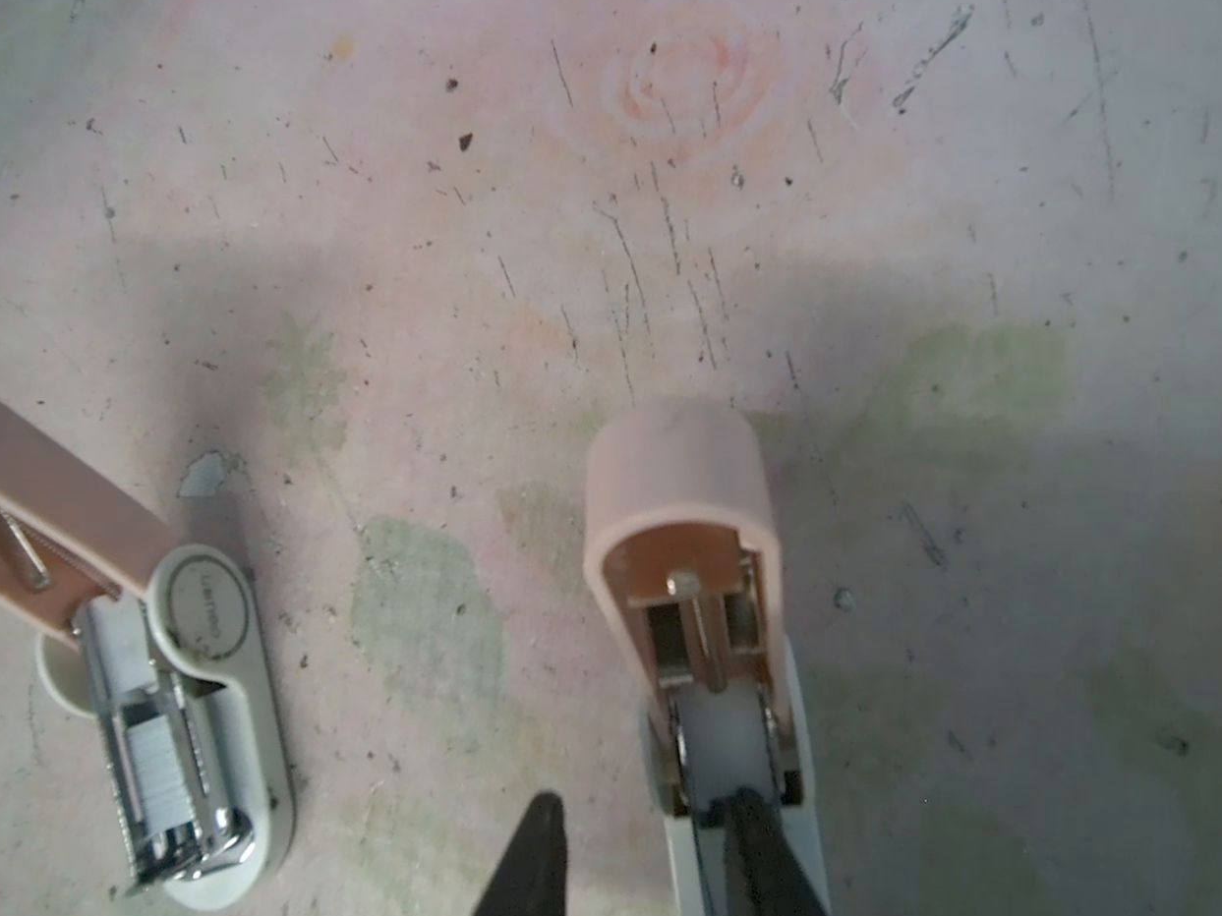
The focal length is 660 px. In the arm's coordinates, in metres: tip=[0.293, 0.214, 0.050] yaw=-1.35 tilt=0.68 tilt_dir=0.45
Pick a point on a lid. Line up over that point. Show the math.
Lid: pixel (682, 462)
Spot straight below the gripper: (653, 781)
Offset right in the picture ≈ 0.012 m
Offset up in the picture ≈ 0.043 m
Picture right, in the arm's axes = (cos(yaw), sin(yaw)) = (cos(-1.35), sin(-1.35)) = (0.219, -0.976)
Picture up, in the arm's axes = (-sin(yaw), cos(yaw)) = (0.976, 0.219)
Move = offset right * picture right + offset up * picture up = 0.012 * (0.219, -0.976) + 0.043 * (0.976, 0.219) = (0.045, -0.002) m
Target = tip + move = (0.293, 0.214) + (0.045, -0.002) = (0.338, 0.212) m
Length of the move = sqrt(0.045^2 + (-0.002)^2) = 0.045 m
Lined up before moving (within 0.02 m)? 0.045 >= 0.02, so no
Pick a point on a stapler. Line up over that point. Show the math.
Stapler: pixel (707, 666)
Spot straight below the gripper: (653, 781)
Offset right in the picture ≈ 0.012 m
Offset up in the picture ≈ 0.020 m
Picture right, in the arm's axes = (cos(yaw), sin(yaw)) = (cos(-1.35), sin(-1.35)) = (0.219, -0.976)
Picture up, in the arm's axes = (-sin(yaw), cos(yaw)) = (0.976, 0.219)
Move = offset right * picture right + offset up * picture up = 0.012 * (0.219, -0.976) + 0.020 * (0.976, 0.219) = (0.022, -0.007) m
Target = tip + move = (0.293, 0.214) + (0.022, -0.007) = (0.315, 0.207) m
Length of the move = sqrt(0.022^2 + (-0.007)^2) = 0.023 m
Lined up before moving (within 0.02 m)? 0.023 >= 0.02, so no
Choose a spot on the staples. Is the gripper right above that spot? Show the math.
Staples: pixel (164, 755)
Spot straight below the gripper: (653, 781)
Offset right in the picture ≈ -0.095 m
Offset up in the picture ≈ 0.002 m
Picture right, in the arm's axes = (cos(yaw), sin(yaw)) = (cos(-1.35), sin(-1.35)) = (0.219, -0.976)
Picture up, in the arm's axes = (-sin(yaw), cos(yaw)) = (0.976, 0.219)
Move = offset right * picture right + offset up * picture up = -0.095 * (0.219, -0.976) + 0.002 * (0.976, 0.219) = (-0.019, 0.093) m
Target = tip + move = (0.293, 0.214) + (-0.019, 0.093) = (0.274, 0.307) m
Length of the move = sqrt((-0.019)^2 + 0.093^2) = 0.095 m
Lined up (within 0.02 m)? 0.095 >= 0.02, so no
